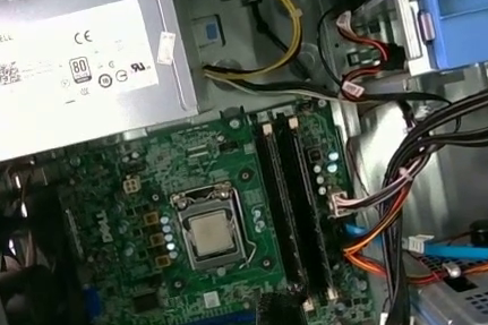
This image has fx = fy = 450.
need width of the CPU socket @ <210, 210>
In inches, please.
1.8 inches.
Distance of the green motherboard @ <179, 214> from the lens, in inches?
14.3 inches.
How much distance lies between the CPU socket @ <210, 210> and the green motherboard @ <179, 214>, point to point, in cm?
2.5 centimetres.
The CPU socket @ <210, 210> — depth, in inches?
14.3 inches.
